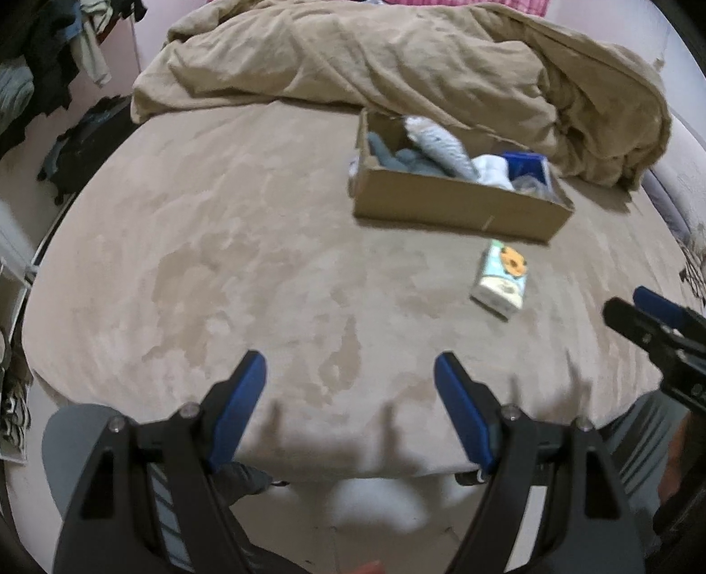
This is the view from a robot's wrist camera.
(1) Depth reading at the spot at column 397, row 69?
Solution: 33.3 cm.
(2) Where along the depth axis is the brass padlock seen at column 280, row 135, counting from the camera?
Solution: Can't see any brass padlock.
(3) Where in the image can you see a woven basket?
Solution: Woven basket not found.
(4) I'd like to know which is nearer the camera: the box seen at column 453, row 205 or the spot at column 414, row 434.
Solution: The spot at column 414, row 434.
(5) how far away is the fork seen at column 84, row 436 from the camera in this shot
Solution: Fork not found.
